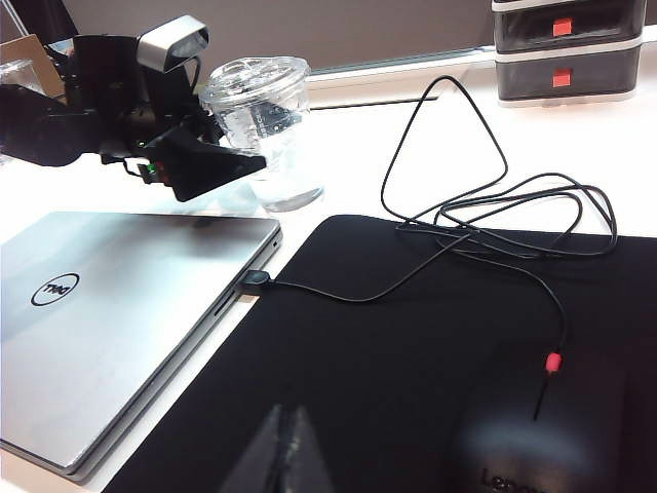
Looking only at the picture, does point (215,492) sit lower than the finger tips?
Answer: Yes.
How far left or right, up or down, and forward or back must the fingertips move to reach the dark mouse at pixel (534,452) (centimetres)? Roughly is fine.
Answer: 8 cm right, 8 cm down and 5 cm forward from the fingertips.
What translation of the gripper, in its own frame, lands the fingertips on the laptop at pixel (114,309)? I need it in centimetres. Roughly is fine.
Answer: In the end effector's own frame, reaching the laptop at pixel (114,309) takes a move of 16 cm left, 14 cm down and 20 cm forward.
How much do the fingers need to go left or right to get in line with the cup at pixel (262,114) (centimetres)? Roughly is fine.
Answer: 6 cm left to line up with the cup at pixel (262,114).
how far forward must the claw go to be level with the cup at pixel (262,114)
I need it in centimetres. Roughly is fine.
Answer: 32 cm ahead.
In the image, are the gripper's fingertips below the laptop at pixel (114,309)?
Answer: Yes.
